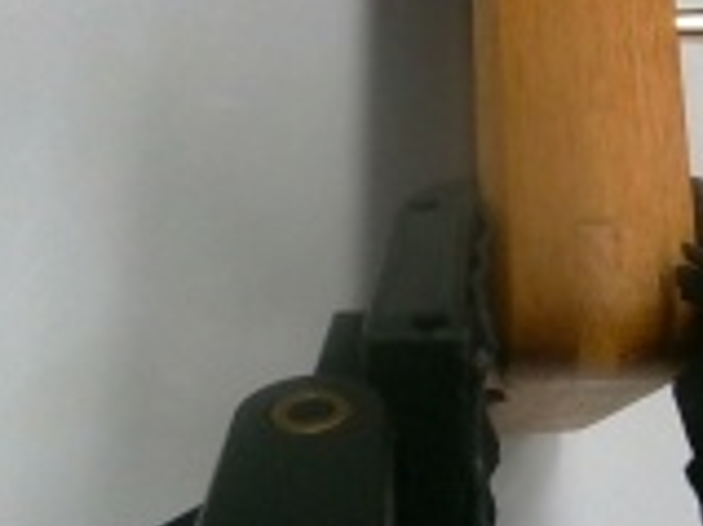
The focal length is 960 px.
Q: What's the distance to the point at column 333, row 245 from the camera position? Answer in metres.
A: Looks like 0.198m.
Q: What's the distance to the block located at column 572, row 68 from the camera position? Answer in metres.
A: Looks like 0.101m.
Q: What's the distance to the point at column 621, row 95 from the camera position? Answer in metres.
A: Looks like 0.101m.
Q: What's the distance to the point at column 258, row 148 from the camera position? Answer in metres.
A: Looks like 0.194m.
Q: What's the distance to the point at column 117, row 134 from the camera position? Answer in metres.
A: Looks like 0.182m.
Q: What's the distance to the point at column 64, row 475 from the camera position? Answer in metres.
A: Looks like 0.167m.
